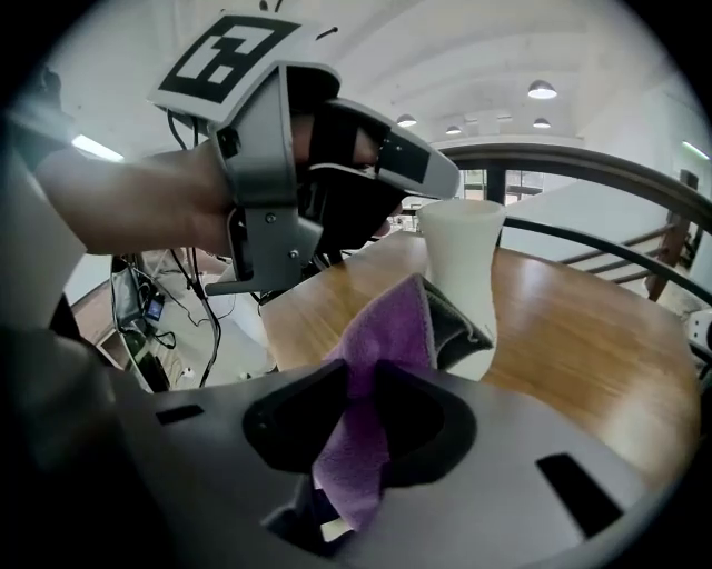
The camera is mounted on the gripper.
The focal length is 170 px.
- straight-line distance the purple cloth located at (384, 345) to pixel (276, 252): 8.6 cm.
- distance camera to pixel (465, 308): 12.5 cm.
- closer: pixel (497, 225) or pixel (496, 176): Pixel (497, 225).
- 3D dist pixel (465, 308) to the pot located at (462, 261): 4.7 cm.
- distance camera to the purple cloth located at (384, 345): 10.4 cm.
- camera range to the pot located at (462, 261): 10.1 cm.
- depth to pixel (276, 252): 8.7 cm.
